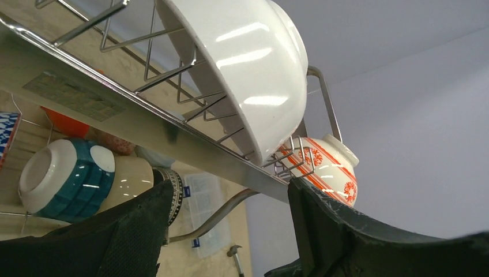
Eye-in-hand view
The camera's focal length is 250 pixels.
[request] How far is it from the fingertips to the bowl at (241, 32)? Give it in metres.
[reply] 0.083 meters
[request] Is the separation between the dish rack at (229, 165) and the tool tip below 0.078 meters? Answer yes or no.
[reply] yes
